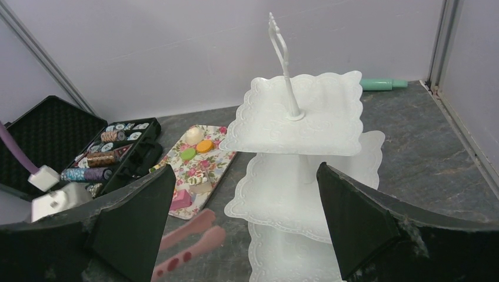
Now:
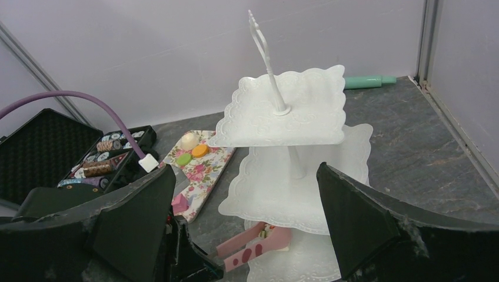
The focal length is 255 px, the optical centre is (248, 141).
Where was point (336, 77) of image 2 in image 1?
[352, 83]
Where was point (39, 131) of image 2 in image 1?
[44, 118]
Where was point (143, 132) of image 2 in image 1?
[148, 124]
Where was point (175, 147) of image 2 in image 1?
[180, 141]
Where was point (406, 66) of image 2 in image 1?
[418, 70]
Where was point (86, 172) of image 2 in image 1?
[90, 162]
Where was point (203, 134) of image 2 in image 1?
[208, 129]
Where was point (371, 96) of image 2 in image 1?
[380, 99]
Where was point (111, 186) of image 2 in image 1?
[114, 178]
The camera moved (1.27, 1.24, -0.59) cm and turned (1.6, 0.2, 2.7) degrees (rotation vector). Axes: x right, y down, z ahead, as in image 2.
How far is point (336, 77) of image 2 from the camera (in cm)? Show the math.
Match in image 1: (352, 83)
Lens distortion: small
Corrected for the turn = (352, 83) rotated by (-1.6, -0.2, -2.7) degrees = (348, 86)
Parallax in x = 348 - 336 = 12 px
Pixels from centre = 348 - 248 = 100 px
Depth = (focal length · move right - pixels from centre · move ahead) / parallax = (255 · 1.27 - 100 · (-0.59)) / 12 = (323.85 - (-59)) / 12 = 382.85 / 12 = 31.9 cm
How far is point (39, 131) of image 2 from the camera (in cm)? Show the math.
Match in image 1: (44, 118)
Lens distortion: small
Corrected for the turn = (44, 118) rotated by (-1.6, -0.2, -2.7) degrees = (42, 135)
Parallax in y = 135 - 131 = 4 px, too small to triangulate
Depth by eye ≈ 81.5 cm
